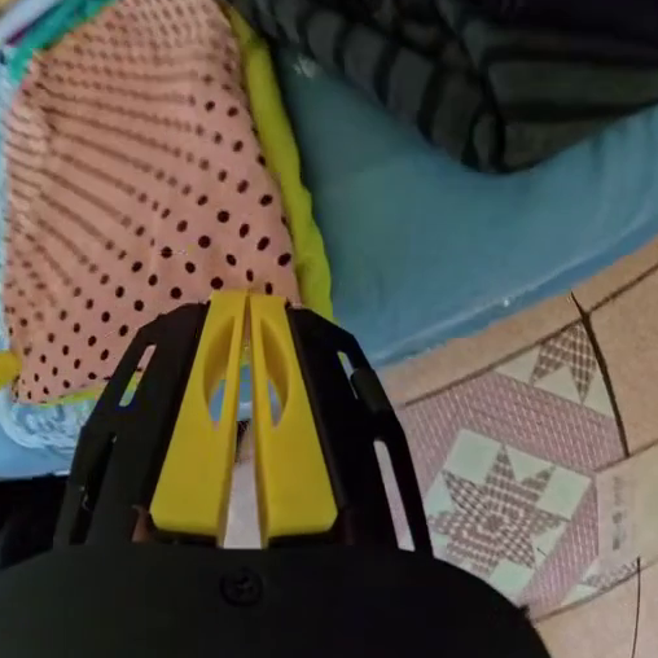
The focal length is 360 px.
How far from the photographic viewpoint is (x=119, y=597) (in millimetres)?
38

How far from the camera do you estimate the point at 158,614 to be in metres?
0.04

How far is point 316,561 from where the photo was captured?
51 millimetres

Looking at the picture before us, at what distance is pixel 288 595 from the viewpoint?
1.80 inches

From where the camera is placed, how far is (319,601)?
1.81 inches
